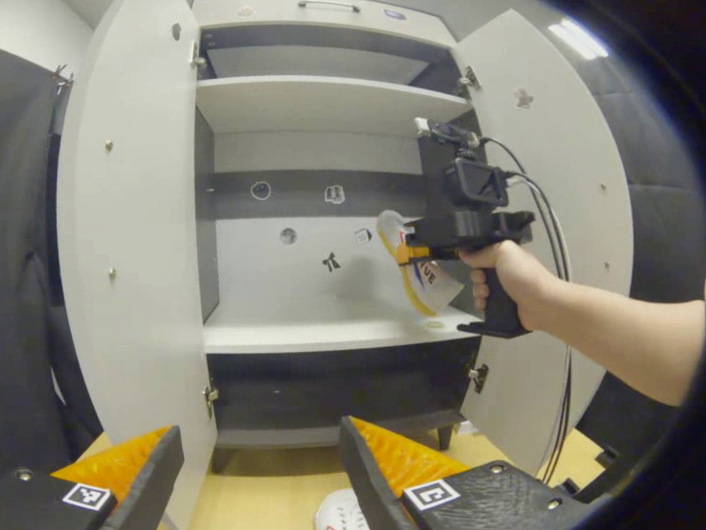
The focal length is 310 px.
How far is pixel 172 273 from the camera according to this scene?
26.0cm

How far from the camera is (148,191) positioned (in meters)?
0.200

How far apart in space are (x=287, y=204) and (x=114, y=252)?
1.504 ft

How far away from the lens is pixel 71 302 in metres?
0.108

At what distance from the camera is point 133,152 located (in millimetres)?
168

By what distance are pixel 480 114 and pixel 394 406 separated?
0.620m

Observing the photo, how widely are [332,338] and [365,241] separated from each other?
299 millimetres

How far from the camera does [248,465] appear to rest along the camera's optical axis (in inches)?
17.57

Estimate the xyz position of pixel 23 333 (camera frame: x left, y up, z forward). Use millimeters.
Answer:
(917, -220, 449)

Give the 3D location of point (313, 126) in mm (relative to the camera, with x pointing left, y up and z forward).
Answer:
(63, 328, 573)

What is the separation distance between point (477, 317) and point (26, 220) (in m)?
1.170

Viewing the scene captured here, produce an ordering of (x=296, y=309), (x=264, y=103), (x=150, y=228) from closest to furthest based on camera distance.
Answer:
1. (x=150, y=228)
2. (x=264, y=103)
3. (x=296, y=309)

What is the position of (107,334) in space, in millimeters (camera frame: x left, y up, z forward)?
(145, -48, 134)

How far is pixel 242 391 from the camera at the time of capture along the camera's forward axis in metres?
0.546

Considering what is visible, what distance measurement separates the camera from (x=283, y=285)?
59.5 centimetres

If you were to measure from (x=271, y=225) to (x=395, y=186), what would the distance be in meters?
0.294

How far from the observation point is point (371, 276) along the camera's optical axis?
2.139 feet

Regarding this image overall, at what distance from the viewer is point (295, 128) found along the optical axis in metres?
0.575

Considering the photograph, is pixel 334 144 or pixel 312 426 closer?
pixel 312 426

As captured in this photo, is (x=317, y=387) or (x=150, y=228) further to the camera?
(x=317, y=387)

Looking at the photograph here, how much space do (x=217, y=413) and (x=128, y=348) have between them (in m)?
0.399

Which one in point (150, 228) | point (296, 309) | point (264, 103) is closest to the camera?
point (150, 228)

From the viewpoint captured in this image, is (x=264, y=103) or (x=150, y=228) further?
(x=264, y=103)
